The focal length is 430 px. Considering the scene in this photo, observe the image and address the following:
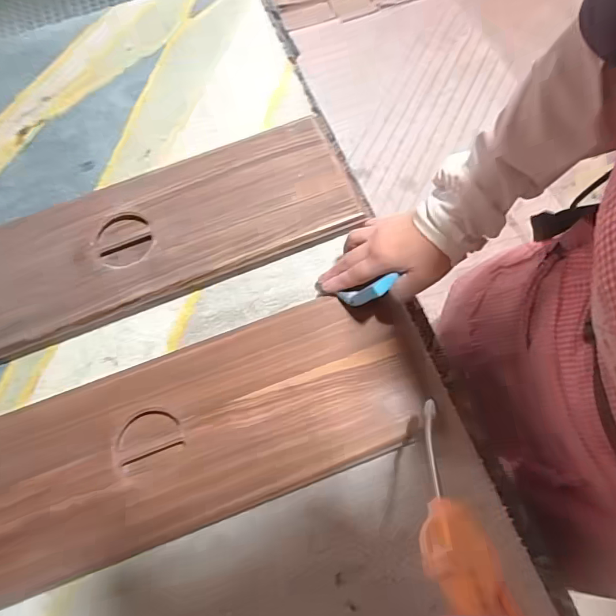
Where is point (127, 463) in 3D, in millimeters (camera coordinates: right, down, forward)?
(-179, 155, 409)

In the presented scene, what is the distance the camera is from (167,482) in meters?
0.40

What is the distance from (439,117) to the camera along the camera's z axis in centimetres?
154.0

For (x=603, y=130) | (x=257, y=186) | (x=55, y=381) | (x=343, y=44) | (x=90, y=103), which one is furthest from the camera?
(x=343, y=44)

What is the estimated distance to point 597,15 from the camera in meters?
0.29

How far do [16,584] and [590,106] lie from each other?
61.1cm

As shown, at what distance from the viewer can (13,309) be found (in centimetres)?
48.0

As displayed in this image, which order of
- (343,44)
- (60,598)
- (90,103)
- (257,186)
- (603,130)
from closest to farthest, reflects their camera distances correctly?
(603,130), (60,598), (257,186), (90,103), (343,44)

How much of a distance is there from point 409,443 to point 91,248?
42.4cm

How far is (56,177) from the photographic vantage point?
1.897 ft

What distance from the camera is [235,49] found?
2.154 feet

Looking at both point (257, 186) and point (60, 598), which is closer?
point (60, 598)

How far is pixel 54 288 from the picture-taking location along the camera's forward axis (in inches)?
19.25

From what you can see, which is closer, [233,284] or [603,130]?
[603,130]

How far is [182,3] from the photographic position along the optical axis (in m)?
0.72

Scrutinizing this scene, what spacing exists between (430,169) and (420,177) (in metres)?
0.05

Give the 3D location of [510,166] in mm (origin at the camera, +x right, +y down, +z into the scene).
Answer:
(164, -114, 357)

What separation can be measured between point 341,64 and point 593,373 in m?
1.65

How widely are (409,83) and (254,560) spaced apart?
1683 millimetres

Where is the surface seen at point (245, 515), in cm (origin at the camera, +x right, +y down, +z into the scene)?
(-6.2, 20.6, 40.8)

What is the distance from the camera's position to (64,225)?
0.52 metres

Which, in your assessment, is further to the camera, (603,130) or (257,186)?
(257,186)

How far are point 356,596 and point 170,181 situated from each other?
500mm
